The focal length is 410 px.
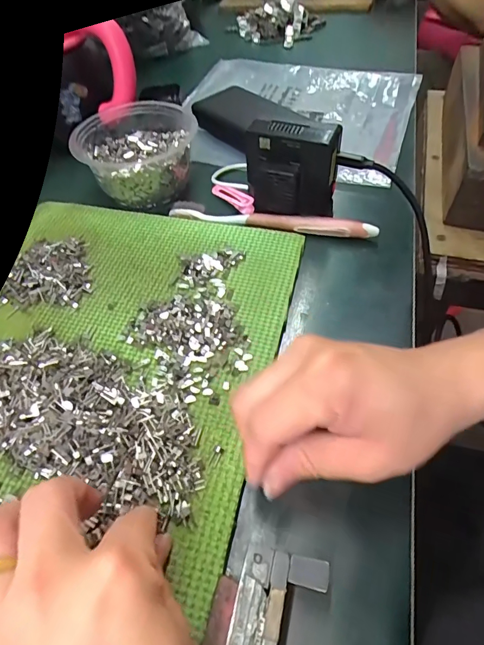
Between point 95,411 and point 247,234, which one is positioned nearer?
point 95,411

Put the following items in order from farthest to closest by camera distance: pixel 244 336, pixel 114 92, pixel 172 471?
pixel 114 92 → pixel 244 336 → pixel 172 471

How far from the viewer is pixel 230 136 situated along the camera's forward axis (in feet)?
1.544

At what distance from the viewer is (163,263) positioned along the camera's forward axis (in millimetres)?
347

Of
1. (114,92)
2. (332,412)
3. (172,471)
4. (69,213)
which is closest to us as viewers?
(332,412)

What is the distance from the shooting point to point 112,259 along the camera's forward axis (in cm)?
35.4

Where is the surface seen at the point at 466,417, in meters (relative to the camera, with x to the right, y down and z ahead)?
(0.104, 0.044, 0.192)

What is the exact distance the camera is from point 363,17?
0.729 meters

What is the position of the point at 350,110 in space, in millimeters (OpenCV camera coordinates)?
(132, -259, 505)

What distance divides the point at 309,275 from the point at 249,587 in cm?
22.9

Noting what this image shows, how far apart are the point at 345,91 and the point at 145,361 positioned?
0.456 m

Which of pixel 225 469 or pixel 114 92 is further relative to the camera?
pixel 114 92

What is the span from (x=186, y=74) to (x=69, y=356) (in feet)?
1.969

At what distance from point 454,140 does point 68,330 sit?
375 millimetres

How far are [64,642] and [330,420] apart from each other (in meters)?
0.117

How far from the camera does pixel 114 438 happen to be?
236 mm

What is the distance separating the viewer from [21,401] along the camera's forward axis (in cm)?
24.5

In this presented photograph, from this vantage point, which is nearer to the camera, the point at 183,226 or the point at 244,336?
the point at 244,336

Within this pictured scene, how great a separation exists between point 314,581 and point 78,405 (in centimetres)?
15.9

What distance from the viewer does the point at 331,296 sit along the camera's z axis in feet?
1.073

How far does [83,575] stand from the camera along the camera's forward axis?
0.448 feet

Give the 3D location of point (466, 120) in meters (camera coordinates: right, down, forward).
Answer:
(0.206, -0.185, 0.379)

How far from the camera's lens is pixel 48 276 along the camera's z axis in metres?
0.332
